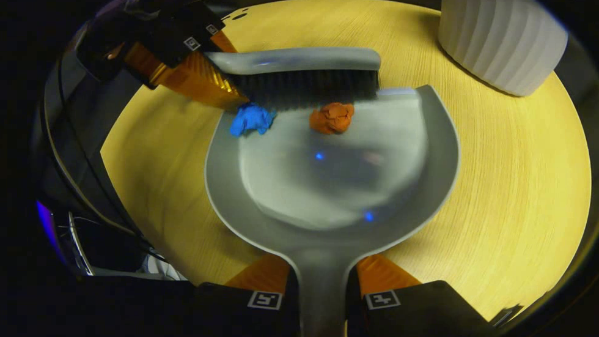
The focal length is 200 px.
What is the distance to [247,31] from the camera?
0.336m

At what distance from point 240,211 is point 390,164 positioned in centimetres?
13.7

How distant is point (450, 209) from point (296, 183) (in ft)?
0.471

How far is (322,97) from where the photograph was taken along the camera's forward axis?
0.598 feet

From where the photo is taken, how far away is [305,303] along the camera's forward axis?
0.275ft

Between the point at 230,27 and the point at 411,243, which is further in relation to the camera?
the point at 230,27

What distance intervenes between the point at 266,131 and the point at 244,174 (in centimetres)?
5.5

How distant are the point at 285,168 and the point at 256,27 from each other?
15.93 inches

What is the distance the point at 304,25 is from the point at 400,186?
36.9 centimetres

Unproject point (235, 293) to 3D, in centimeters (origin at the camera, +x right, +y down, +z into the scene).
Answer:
(-3.3, 6.7, 7.1)

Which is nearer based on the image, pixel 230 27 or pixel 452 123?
pixel 452 123

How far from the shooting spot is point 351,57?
0.446ft

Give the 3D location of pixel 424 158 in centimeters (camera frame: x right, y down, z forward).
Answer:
(10.7, -0.9, 14.3)

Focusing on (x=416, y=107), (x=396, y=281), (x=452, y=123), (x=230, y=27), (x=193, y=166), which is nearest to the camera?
(x=396, y=281)

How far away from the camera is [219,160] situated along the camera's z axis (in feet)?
0.573

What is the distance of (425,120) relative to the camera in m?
0.151

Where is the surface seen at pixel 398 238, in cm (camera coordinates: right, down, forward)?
(6.0, 5.1, 10.3)

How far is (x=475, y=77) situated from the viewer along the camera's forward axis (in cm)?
15.5

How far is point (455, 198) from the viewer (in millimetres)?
132

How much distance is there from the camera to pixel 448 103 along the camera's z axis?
0.159m

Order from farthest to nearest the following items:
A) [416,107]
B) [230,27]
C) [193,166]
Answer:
1. [230,27]
2. [193,166]
3. [416,107]

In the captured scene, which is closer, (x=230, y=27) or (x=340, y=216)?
(x=340, y=216)

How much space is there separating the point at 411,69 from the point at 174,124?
1.206 ft
